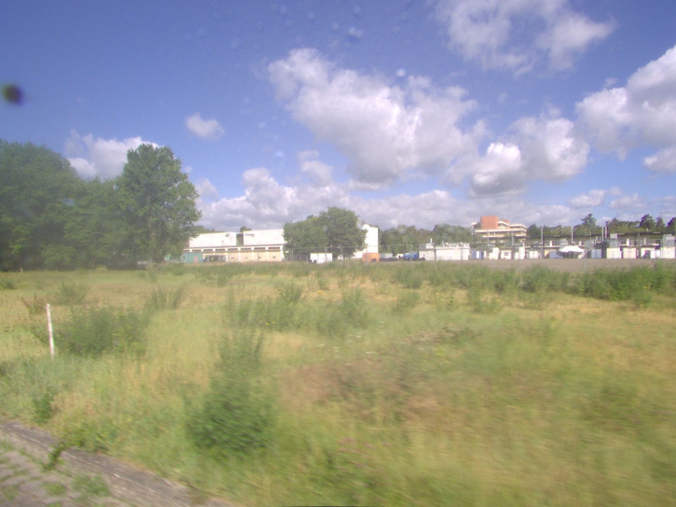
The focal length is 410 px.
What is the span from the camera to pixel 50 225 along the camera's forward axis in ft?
153

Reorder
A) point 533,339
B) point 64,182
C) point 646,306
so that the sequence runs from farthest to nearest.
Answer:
1. point 64,182
2. point 646,306
3. point 533,339

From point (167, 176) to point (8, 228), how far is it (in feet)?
55.7

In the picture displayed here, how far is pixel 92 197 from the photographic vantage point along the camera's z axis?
42.8 m

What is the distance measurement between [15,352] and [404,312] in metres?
6.16

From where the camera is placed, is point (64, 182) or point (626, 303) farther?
point (64, 182)

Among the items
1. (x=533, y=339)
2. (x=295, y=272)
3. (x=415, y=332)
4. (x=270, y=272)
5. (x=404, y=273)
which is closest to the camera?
(x=533, y=339)

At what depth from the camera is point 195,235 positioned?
124 feet

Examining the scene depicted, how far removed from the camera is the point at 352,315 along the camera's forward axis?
26.6 ft

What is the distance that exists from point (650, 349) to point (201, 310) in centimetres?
933

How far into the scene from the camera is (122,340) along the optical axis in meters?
5.81

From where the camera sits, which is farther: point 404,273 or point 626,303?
point 404,273

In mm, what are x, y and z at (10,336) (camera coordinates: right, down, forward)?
(-5862, 1424, 7233)

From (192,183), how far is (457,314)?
1389 inches

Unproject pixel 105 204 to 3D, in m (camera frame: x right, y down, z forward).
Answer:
(-26.30, -5.30, 46.36)

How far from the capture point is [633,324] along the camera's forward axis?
8480 millimetres

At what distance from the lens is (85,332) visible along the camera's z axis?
5.51 m

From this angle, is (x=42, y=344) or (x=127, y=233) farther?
(x=127, y=233)

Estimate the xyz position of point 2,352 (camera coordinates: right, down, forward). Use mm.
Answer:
(-4596, 1307, 5539)

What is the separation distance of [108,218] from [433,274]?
117 ft

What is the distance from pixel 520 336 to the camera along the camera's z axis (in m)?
6.39

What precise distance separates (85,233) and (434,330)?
4293cm

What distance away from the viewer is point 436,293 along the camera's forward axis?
14.3 m
